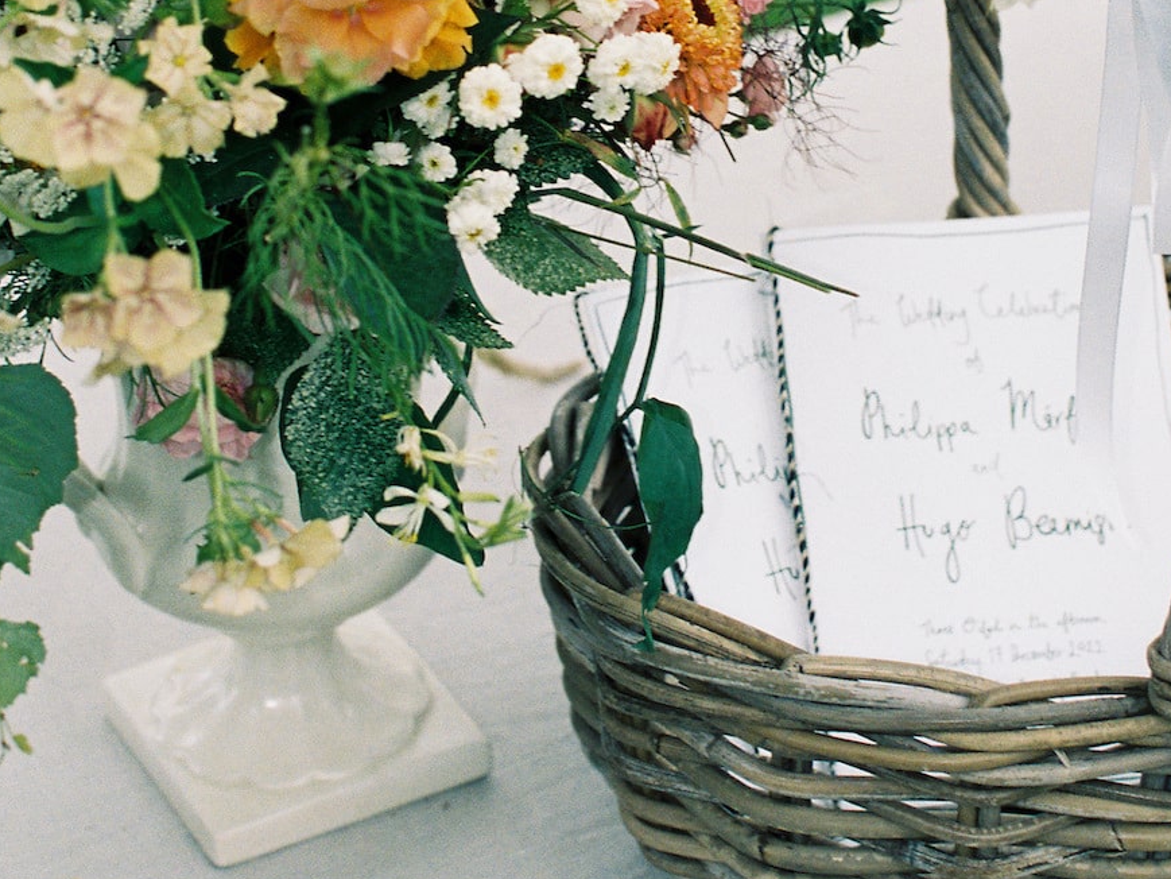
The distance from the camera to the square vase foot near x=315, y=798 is 4.1 ft.
